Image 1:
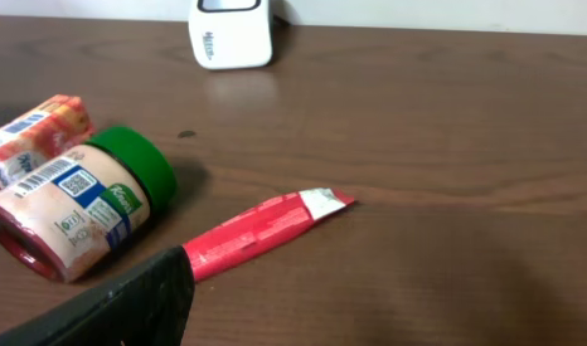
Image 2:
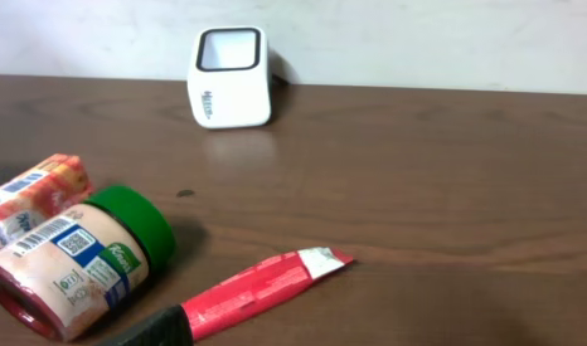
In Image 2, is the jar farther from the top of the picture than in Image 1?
yes
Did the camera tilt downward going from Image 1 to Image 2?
no
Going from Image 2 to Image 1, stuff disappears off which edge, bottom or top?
top
